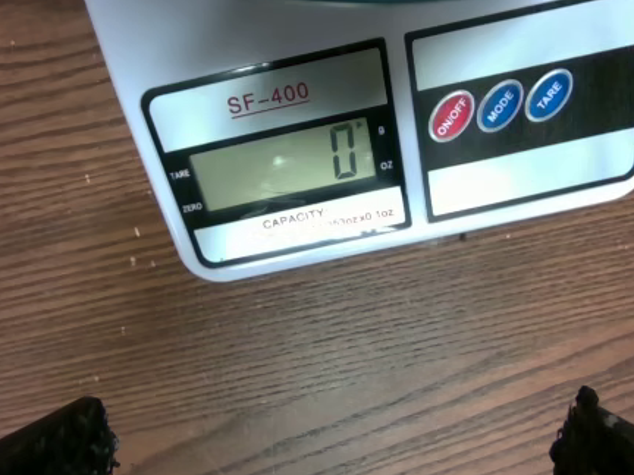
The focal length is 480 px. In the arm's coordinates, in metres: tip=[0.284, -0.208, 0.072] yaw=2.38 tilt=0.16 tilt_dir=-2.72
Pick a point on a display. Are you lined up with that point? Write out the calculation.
Display: at (273, 167)
Spot straight below the gripper: (328, 283)
Gap right in the image ≈ -0.017 m
Gap up in the image ≈ 0.044 m
Image right, in the arm's axes = (cos(yaw), sin(yaw)) = (cos(2.38), sin(2.38)) = (-0.724, 0.690)
Image up, in the arm's axes = (-sin(yaw), cos(yaw)) = (-0.690, -0.724)
Move = gap right · image right + gap up · image up = -0.017 · (-0.724, 0.690) + 0.044 · (-0.690, -0.724) = (-0.018, -0.044) m
New position = tip + move = (0.284, -0.208) + (-0.018, -0.044) = (0.266, -0.252) m
Length of the move = √((-0.018)² + (-0.044)²) = 0.048 m
Lined up (within 0.02 m)? 0.048 ≥ 0.02, so no
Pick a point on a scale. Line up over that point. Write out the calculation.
Scale: at (354, 129)
Spot straight below the gripper: (328, 283)
Gap right in the image ≈ 0.007 m
Gap up in the image ≈ 0.055 m
Image right, in the arm's axes = (cos(yaw), sin(yaw)) = (cos(2.38), sin(2.38)) = (-0.724, 0.690)
Image up, in the arm's axes = (-sin(yaw), cos(yaw)) = (-0.690, -0.724)
Move = gap right · image right + gap up · image up = 0.007 · (-0.724, 0.690) + 0.055 · (-0.690, -0.724) = (-0.043, -0.035) m
New position = tip + move = (0.284, -0.208) + (-0.043, -0.035) = (0.241, -0.243) m
Length of the move = √((-0.043)² + (-0.035)²) = 0.055 m
Lined up before the move (within 0.02 m)? 0.055 ≥ 0.02, so no
